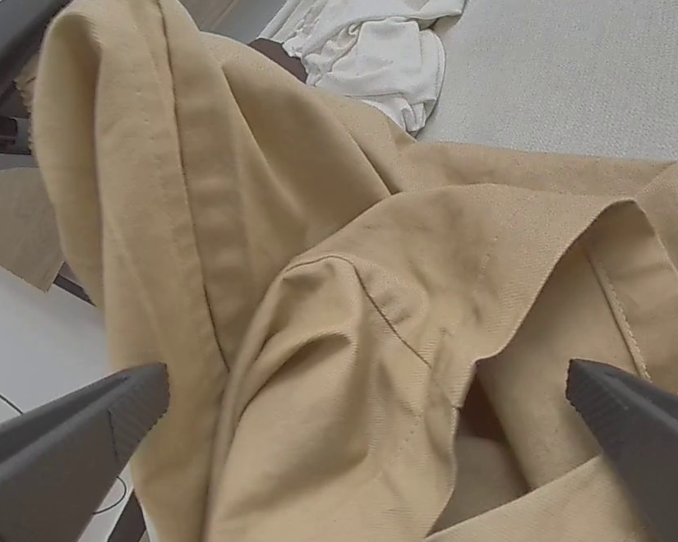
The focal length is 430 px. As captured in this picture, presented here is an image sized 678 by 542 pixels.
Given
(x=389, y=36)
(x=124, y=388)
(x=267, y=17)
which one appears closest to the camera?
(x=124, y=388)

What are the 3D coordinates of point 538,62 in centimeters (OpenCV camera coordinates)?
(11.8, -11.7, 21.2)

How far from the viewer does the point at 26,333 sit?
871 mm

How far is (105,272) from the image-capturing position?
0.317 ft

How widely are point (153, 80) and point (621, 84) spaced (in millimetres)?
199

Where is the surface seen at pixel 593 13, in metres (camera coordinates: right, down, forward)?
(0.147, -0.140, 0.188)

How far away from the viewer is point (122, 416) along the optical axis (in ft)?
0.27

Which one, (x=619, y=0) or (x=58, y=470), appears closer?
(x=58, y=470)

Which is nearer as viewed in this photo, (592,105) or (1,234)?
(592,105)

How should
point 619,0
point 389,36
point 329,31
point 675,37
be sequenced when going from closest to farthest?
point 675,37, point 619,0, point 389,36, point 329,31

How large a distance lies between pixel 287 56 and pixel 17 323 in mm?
862

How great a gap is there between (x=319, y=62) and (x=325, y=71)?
15 mm

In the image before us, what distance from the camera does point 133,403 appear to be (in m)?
0.09

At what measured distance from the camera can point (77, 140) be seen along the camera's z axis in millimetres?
91

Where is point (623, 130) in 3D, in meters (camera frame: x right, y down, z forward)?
(0.127, -0.056, 0.158)

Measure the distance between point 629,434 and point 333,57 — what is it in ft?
1.13

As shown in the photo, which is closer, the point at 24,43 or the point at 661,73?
the point at 24,43

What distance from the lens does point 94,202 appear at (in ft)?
0.32

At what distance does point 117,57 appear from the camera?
8.2cm

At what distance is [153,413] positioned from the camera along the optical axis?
0.308 ft

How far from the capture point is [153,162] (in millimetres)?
95

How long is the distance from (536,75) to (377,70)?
0.393ft

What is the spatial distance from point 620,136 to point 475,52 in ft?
0.47
